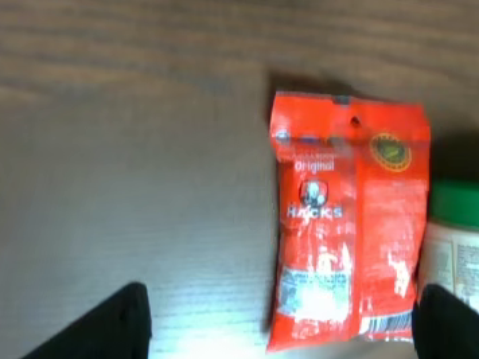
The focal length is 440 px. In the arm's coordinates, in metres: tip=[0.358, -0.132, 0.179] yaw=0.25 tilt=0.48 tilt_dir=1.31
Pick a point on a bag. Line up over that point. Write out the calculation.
Bag: at (349, 141)
Where the gripper would land: (204, 195)
Offset right in the picture ≈ 0.088 m
Offset up in the picture ≈ 0.034 m
Picture right, in the arm's axes = (cos(yaw), sin(yaw)) = (cos(0.25), sin(0.25)) = (0.969, 0.247)
Picture up, in the arm's axes = (-sin(yaw), cos(yaw)) = (-0.247, 0.969)
Move = offset right × picture right + offset up × picture up = 0.088 × (0.969, 0.247) + 0.034 × (-0.247, 0.969) = (0.077, 0.055) m
Target = tip + move = (0.358, -0.132) + (0.077, 0.055) = (0.435, -0.077) m
Distance to move = √(0.077² + 0.055²) = 0.095 m
Lined up to begin with (within 0.02 m)? 0.095 ≥ 0.02, so no
